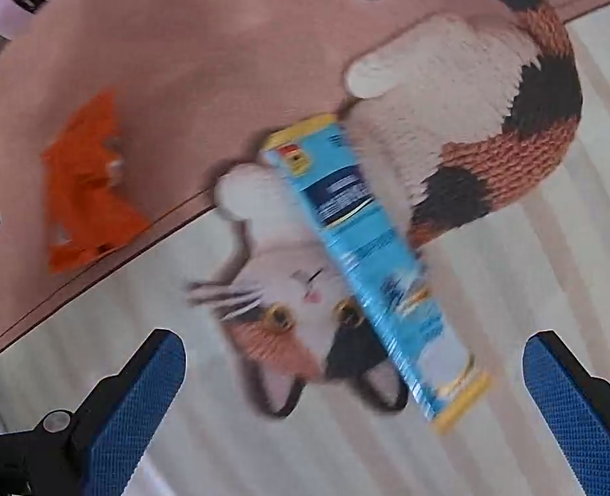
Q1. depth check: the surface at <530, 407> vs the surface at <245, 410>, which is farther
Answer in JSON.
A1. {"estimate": "surface at <245, 410>"}

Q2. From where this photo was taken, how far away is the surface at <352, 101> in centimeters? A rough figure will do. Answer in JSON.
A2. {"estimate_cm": 21}

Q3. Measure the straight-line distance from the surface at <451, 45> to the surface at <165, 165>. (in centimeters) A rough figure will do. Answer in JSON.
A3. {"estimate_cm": 18}

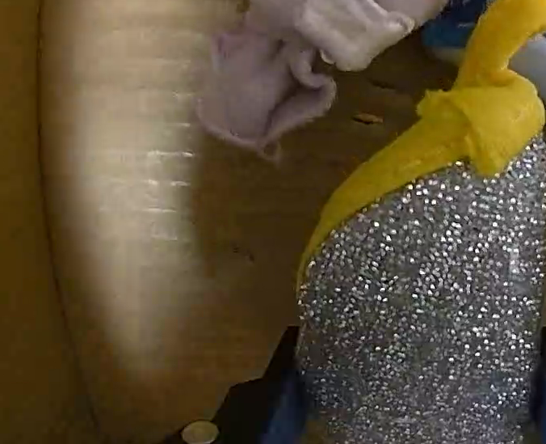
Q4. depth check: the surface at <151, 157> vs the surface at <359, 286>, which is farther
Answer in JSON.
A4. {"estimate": "surface at <151, 157>"}

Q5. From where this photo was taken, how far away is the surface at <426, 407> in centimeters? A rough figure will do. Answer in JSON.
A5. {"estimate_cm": 9}

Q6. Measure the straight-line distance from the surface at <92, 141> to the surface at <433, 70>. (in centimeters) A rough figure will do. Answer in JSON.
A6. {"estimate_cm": 8}

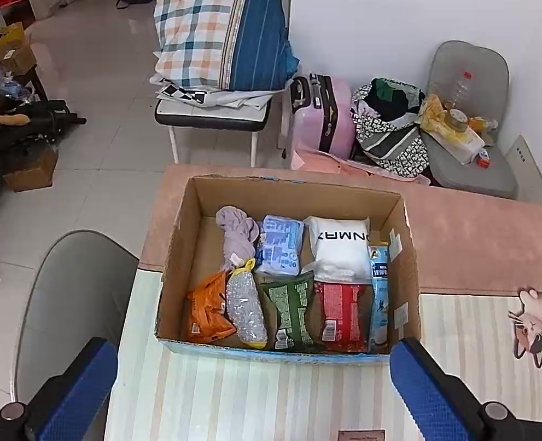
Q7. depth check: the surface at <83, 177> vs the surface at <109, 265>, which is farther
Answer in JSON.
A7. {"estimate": "surface at <83, 177>"}

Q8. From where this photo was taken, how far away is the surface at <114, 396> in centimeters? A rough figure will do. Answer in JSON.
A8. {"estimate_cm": 41}

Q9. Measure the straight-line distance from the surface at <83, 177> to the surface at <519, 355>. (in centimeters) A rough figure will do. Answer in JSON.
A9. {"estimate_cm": 185}

